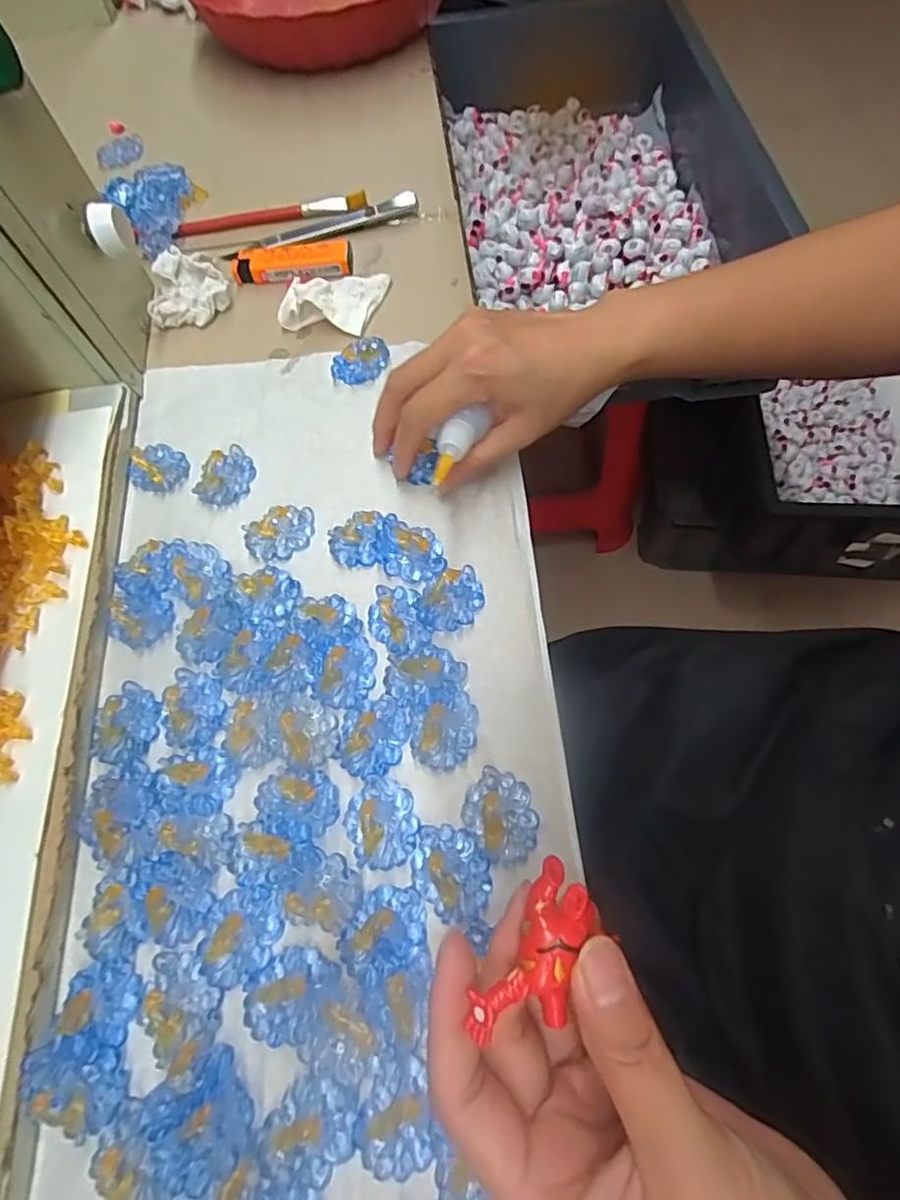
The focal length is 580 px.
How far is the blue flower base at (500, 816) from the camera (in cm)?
24.6
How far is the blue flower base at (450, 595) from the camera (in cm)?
28.4
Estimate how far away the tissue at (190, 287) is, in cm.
39.0
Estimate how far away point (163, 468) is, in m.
0.33
